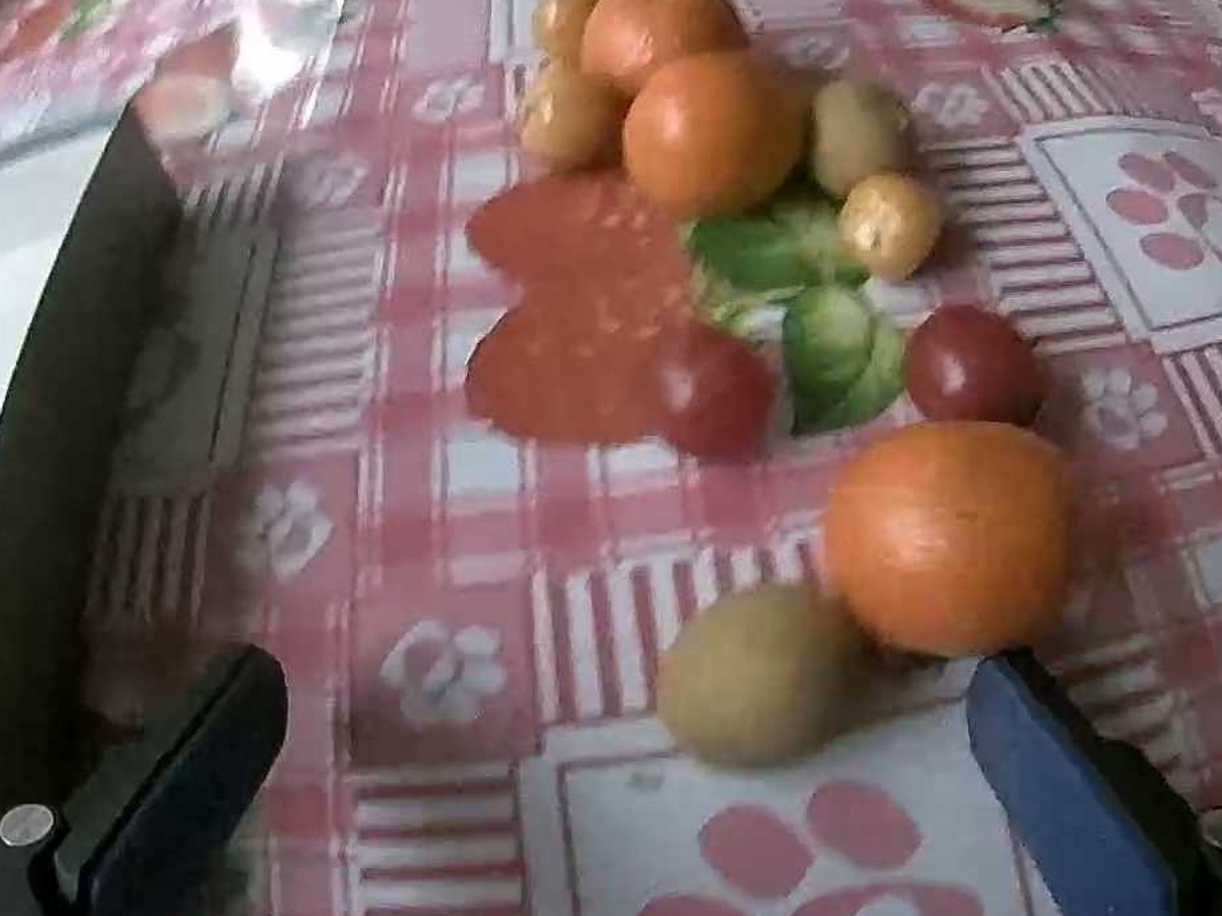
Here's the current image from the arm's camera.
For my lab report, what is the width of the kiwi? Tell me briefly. 0.028 meters wide.
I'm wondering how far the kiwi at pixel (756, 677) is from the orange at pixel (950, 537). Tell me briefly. About 0.030 meters, straight-line.
